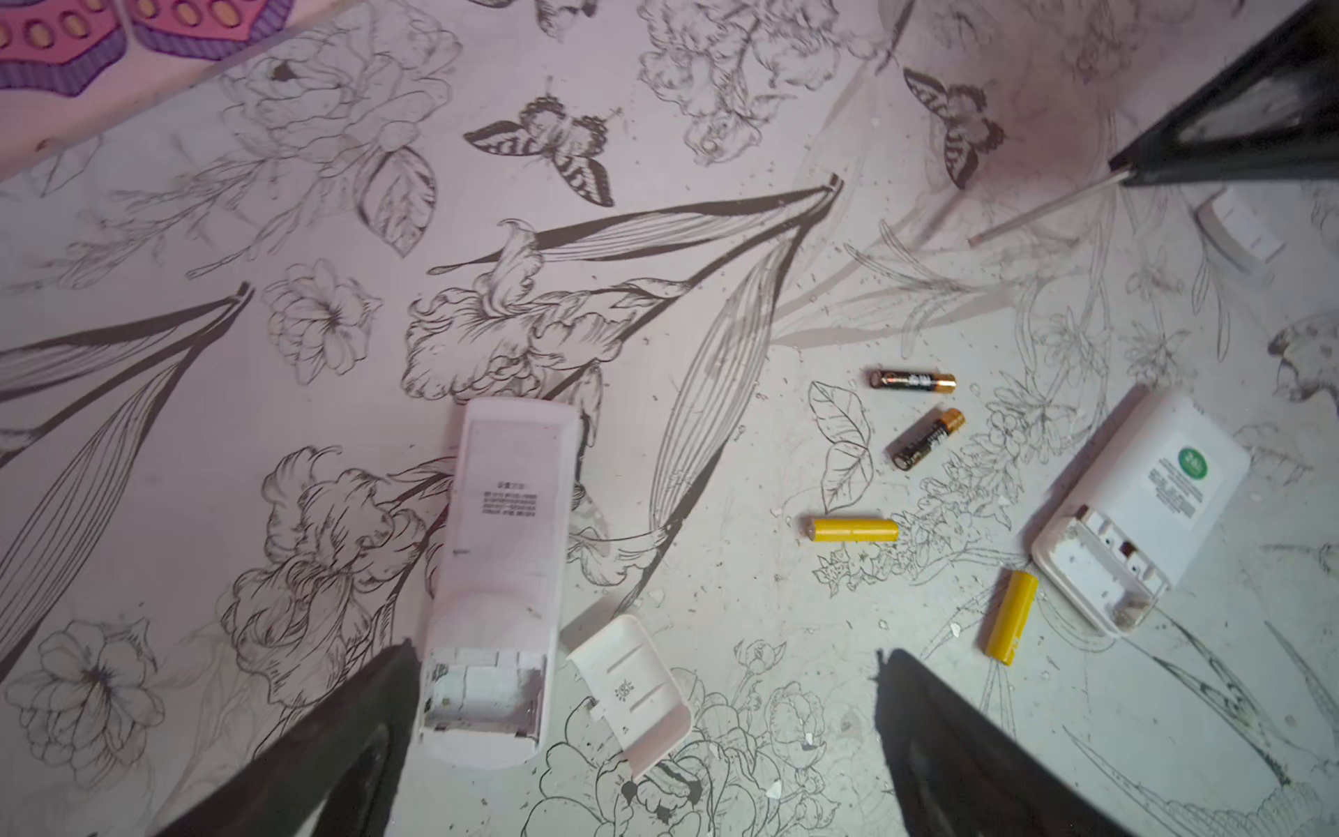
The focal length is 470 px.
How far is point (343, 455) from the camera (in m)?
0.23
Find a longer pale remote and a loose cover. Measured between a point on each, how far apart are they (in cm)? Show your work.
Longer pale remote: pixel (501, 550), depth ~ 21.2 cm
Loose cover: pixel (629, 692), depth ~ 21.4 cm
Offset across the image ~ 8.4 cm
Depth offset = 21.4 - 21.2 = 0.2 cm
Straight-line distance = sqrt(offset across the image**2 + depth offset**2) = sqrt(8.4**2 + 0.2**2) = 8.4 cm
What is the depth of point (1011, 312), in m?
0.28
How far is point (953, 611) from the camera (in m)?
0.23
